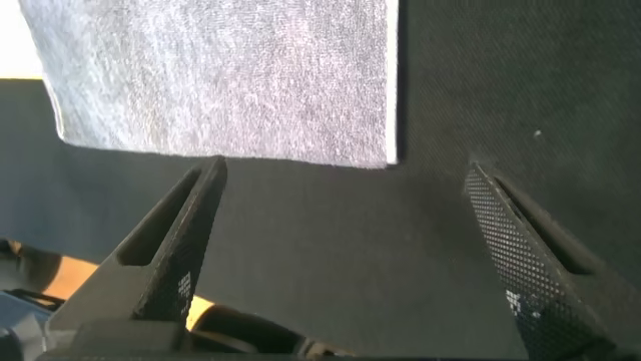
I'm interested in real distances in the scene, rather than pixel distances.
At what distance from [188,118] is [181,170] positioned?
56mm

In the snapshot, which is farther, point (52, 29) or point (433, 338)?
point (52, 29)

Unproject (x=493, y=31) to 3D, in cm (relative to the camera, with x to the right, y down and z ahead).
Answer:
(9.4, -8.2, 17.4)

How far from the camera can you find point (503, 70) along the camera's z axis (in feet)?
0.582

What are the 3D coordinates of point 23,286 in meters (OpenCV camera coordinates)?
(-0.957, 0.332, 1.045)

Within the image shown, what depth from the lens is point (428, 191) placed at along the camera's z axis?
0.702ft

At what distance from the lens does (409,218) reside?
225 mm

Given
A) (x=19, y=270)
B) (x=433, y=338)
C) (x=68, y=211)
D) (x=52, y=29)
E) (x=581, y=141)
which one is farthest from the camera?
(x=19, y=270)

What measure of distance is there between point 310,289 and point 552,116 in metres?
0.210

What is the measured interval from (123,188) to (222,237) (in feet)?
0.406

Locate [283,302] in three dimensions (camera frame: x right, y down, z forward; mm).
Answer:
(-31, 107, 294)

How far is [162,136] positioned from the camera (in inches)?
10.90

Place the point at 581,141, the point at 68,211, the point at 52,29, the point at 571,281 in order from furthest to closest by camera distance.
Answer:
the point at 68,211 > the point at 52,29 > the point at 581,141 > the point at 571,281

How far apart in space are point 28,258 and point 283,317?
1177 millimetres

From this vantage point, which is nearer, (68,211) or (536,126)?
(536,126)

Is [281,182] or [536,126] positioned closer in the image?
[536,126]

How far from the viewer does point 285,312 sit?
29.7 cm

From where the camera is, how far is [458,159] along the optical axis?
0.659 feet

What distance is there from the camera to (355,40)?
194 mm

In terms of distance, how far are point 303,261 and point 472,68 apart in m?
0.185

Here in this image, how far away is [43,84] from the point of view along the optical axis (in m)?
0.328

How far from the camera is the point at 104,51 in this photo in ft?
0.861

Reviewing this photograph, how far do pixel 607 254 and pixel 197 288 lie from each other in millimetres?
337
